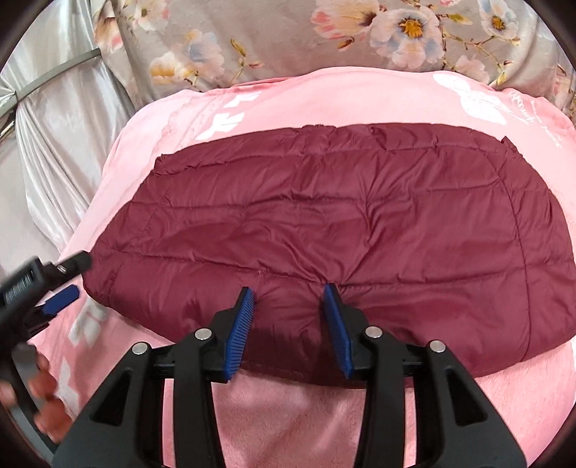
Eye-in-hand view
Is the distance from the camera to the spot at pixel (270, 124) smaller than the distance from the camera to the spot at pixel (130, 126)? Yes
Is the distance from the camera to the spot at pixel (383, 302) smaller than the distance from the camera to the spot at pixel (430, 179)? Yes
Is the distance from the camera to the spot at pixel (476, 220) smaller than the distance from the camera to the spot at pixel (125, 332)? Yes
Is distance camera to the spot at pixel (331, 383) smaller than 2.9 in? No
Tell me how far it is between the spot at pixel (430, 179) and the spot at pixel (130, 126). Answer in inches. Measured point to point, the spot at pixel (430, 179) and the spot at pixel (130, 126) are 30.3 in apart.
Could you work out the distance between the spot at pixel (270, 124) and the spot at pixel (125, 332) in inches? In the real scene, the spot at pixel (270, 124) and the spot at pixel (125, 332) are separated by 16.2 in, point to point.
Give an estimate of the distance between the spot at pixel (331, 383) and the spot at pixel (383, 302). Answer in inches. distance from the spot at pixel (331, 383) to the spot at pixel (383, 302) is roughly 2.3 in
